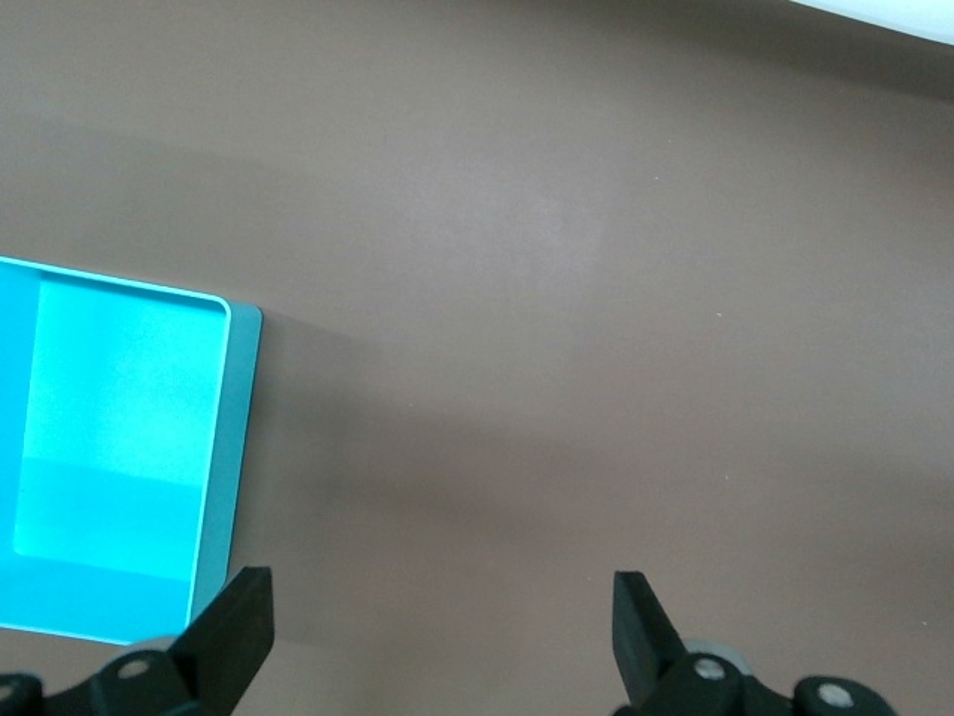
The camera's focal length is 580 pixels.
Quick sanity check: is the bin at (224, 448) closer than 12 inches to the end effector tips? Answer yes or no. no
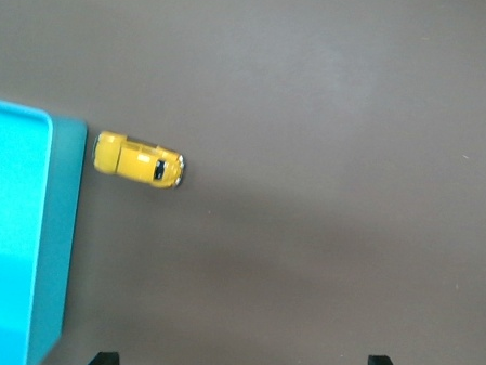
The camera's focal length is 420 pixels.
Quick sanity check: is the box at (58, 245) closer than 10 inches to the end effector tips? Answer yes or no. no
